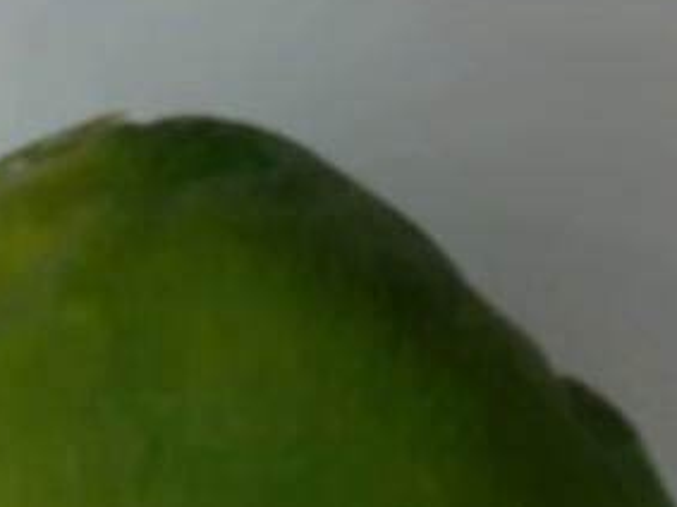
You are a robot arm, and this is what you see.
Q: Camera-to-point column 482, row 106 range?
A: Point column 482, row 106 has a depth from the camera of 18.4 cm.
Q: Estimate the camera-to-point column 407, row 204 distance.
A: The distance between the lens and point column 407, row 204 is 18.3 cm.
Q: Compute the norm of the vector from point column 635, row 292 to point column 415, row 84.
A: The segment joining point column 635, row 292 and point column 415, row 84 has a length of 3.7 cm.
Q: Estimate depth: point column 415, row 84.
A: The distance between the lens and point column 415, row 84 is 18.3 cm.
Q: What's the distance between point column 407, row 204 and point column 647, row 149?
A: A string stretched from point column 407, row 204 to point column 647, row 149 would measure 3.0 cm.
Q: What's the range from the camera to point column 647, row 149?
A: The camera is separated from point column 647, row 149 by 18.5 cm.
